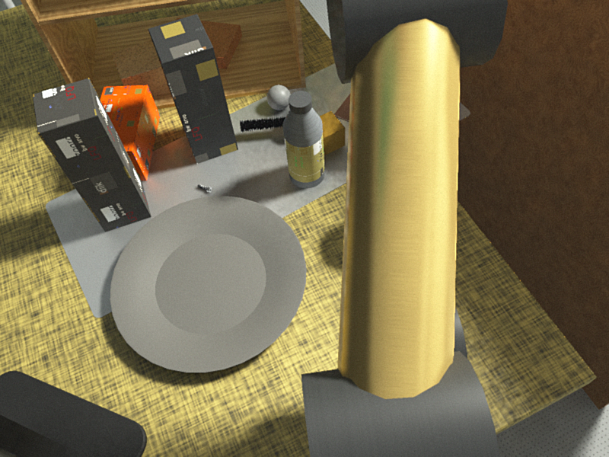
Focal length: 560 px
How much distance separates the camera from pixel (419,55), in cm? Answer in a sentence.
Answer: The z-distance from the camera to pixel (419,55) is 32.1cm.
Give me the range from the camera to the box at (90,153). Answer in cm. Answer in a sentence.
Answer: The box at (90,153) sits 68.5cm from the camera.
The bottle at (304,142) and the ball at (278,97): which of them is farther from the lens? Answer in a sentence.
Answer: Comparing how far the bottle at (304,142) and the ball at (278,97) are from the camera, the farther is the ball.
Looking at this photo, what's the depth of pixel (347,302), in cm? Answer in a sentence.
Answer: In camera coordinates, pixel (347,302) has a depth of 32.3cm.
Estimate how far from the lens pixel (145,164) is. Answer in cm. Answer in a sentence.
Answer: The picture puts pixel (145,164) at a depth of 85.8cm.
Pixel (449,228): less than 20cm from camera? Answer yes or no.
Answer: No
